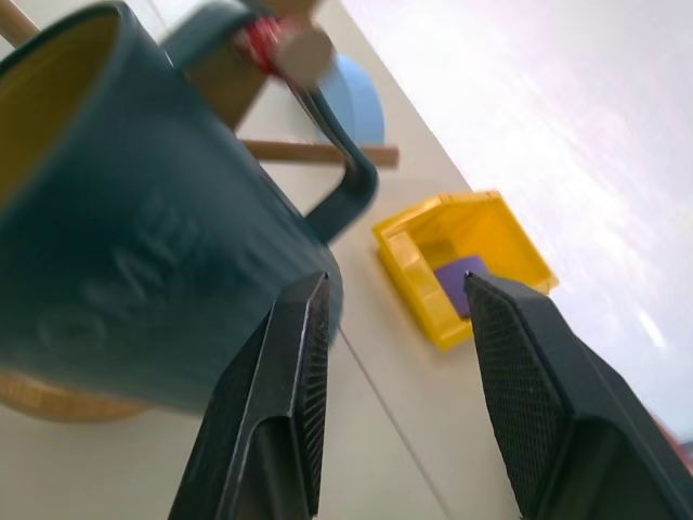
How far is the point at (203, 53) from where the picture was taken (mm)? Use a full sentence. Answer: The point at (203, 53) is at a depth of 99 millimetres.
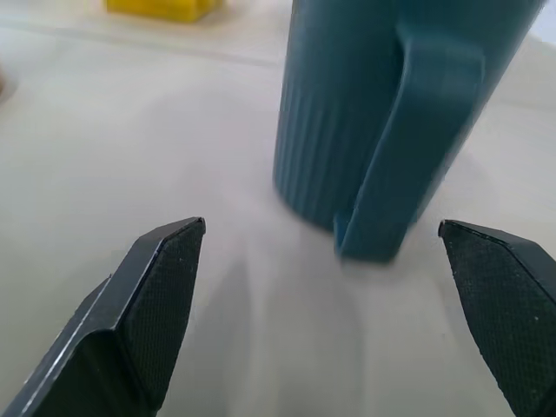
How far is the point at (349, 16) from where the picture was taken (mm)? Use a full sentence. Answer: The point at (349, 16) is at a depth of 95 millimetres.
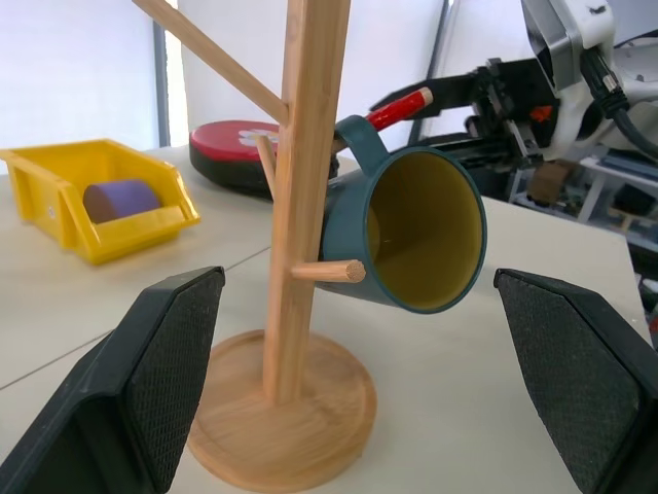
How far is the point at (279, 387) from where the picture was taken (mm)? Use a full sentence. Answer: The point at (279, 387) is at a depth of 252 millimetres.
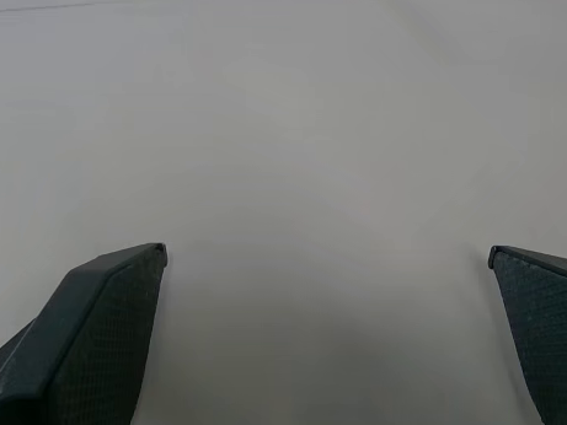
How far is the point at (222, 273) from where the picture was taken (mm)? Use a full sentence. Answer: The point at (222, 273) is at a depth of 109 millimetres.
